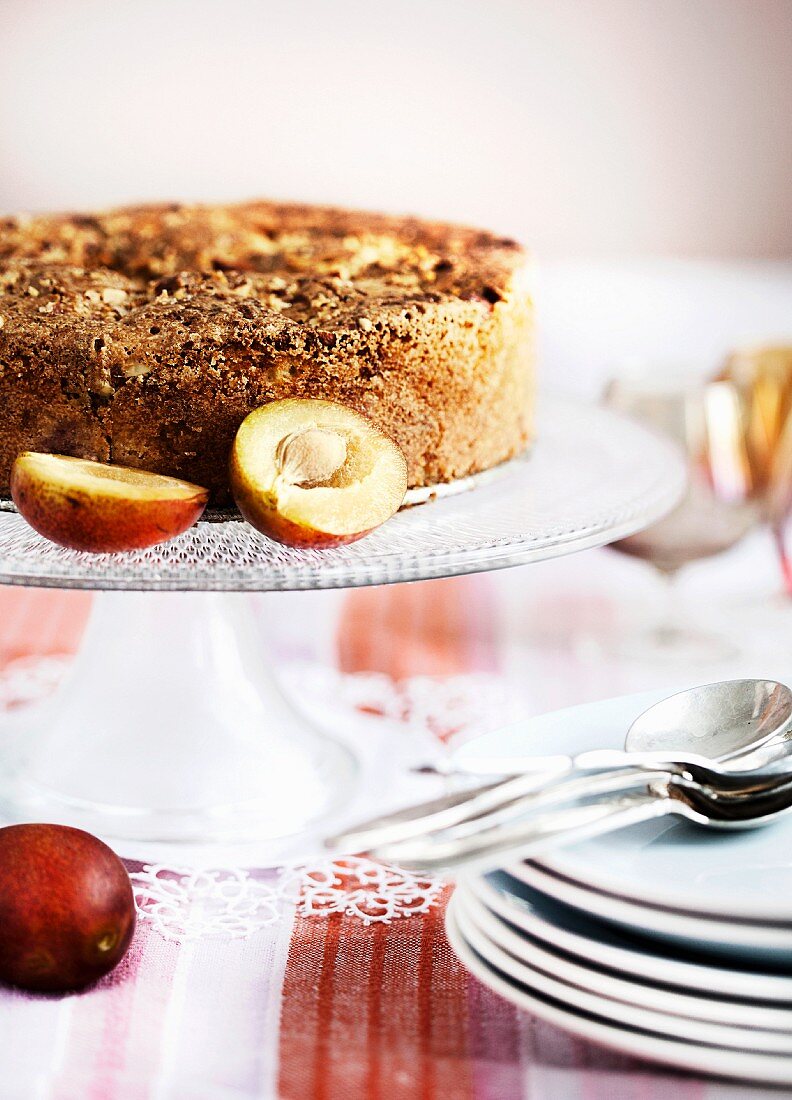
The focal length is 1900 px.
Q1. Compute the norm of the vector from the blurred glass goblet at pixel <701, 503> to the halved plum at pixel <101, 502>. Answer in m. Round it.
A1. 0.33

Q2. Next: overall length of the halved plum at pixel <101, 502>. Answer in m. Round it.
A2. 0.06

